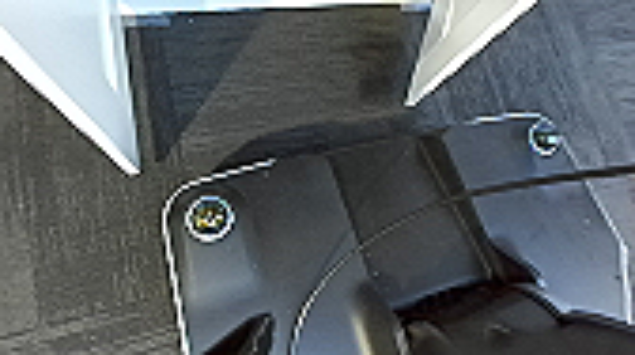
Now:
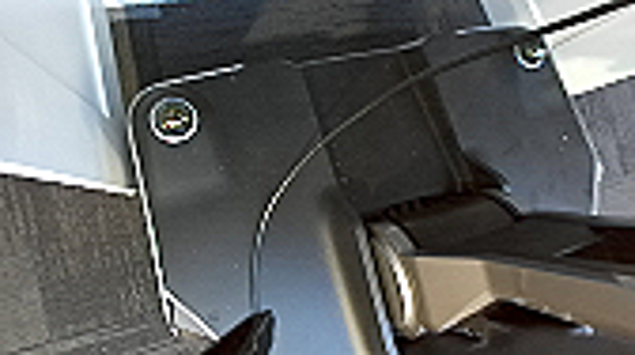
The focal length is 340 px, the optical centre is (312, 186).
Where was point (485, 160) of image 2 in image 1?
[512, 247]
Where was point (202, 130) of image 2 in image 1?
[236, 228]
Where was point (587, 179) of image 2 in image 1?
[614, 263]
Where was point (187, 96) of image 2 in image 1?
[222, 194]
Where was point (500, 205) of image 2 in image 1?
[540, 304]
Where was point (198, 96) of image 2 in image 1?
[233, 193]
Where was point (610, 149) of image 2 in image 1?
[621, 217]
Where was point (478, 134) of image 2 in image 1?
[502, 220]
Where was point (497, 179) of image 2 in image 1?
[527, 269]
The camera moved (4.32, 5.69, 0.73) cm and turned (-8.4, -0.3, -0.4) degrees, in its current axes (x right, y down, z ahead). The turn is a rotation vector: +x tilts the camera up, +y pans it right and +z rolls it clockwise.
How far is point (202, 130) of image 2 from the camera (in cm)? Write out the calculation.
Same point in image 1: (236, 228)
Lens distortion: small
Without the rotation = (236, 228) rotated by (8.4, 0.3, 0.4) degrees = (238, 177)
Shift in y = 177 - 130 = 47 px
Pixels from centre = 177 - 186 = -9 px
Depth = (focal length * move down - pixels from centre * move ahead) / shift = (340 * 5.69 - (-9) * 0.73) / 47 = (1934.6 - (-6.57)) / 47 = 1941.17 / 47 = 41.3 cm
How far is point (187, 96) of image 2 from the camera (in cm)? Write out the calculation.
Same point in image 1: (222, 194)
Lens distortion: small
Without the rotation = (222, 194) rotated by (8.4, 0.3, 0.4) degrees = (223, 143)
Shift in y = 143 - 96 = 47 px
Pixels from centre = 143 - 186 = -43 px
Depth = (focal length * move down - pixels from centre * move ahead) / shift = (340 * 5.69 - (-43) * 0.73) / 47 = (1934.6 - (-31.39)) / 47 = 1965.99 / 47 = 41.8 cm
